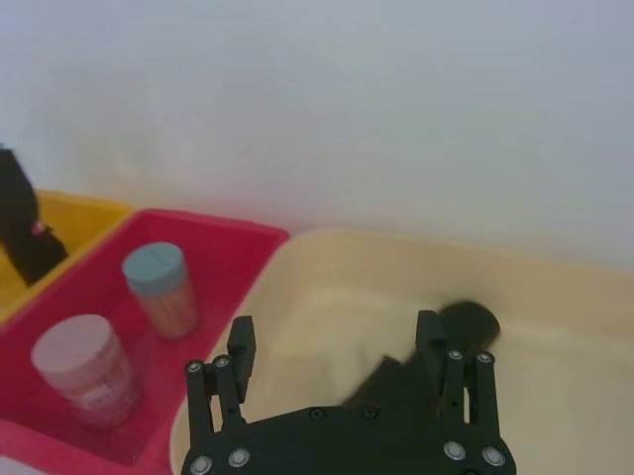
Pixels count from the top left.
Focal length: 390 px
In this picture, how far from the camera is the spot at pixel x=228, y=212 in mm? Around 446 mm.
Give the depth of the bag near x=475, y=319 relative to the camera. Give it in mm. Around 310 mm.
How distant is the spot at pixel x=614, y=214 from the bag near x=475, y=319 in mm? Around 149 mm.
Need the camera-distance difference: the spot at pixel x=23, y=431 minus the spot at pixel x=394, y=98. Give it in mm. Around -93 mm.
